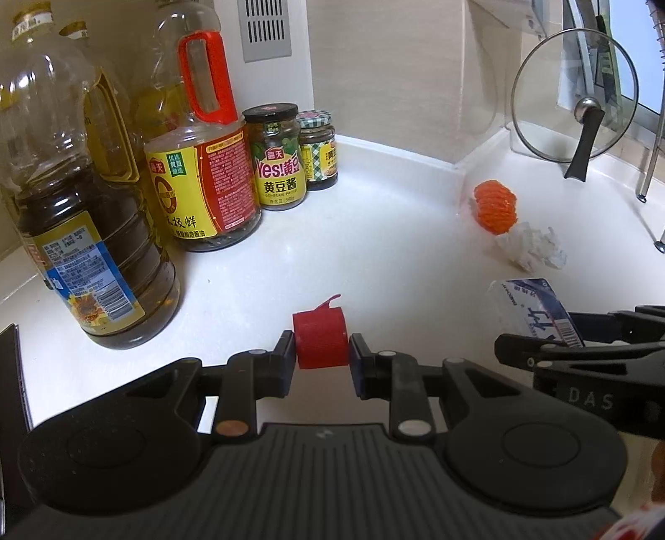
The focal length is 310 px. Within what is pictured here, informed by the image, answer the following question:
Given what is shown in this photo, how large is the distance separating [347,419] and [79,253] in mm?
208

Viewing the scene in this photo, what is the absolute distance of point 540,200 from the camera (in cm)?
39.3

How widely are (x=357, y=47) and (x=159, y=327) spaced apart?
1.274 feet

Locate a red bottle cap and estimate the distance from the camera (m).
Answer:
[319, 339], 0.149 m

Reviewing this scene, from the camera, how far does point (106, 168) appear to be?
0.560 ft

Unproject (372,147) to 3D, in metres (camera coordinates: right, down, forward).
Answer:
(0.053, -0.163, 0.390)

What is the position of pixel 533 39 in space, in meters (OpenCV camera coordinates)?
(0.464, -0.520, 0.444)

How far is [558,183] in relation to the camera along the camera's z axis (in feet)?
1.461

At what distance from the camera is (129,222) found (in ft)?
0.614

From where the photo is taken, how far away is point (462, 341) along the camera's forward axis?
0.222 m

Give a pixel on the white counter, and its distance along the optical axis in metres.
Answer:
[352, 249], 0.314 metres

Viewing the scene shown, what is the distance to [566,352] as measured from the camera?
10.9 cm

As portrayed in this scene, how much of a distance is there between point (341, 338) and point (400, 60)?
0.326m

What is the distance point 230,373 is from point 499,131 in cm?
58.2

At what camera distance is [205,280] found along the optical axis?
287mm

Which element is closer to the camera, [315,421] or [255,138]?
[315,421]

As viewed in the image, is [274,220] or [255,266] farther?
[274,220]

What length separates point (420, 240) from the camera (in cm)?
32.1

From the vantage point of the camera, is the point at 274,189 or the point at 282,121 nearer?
the point at 282,121
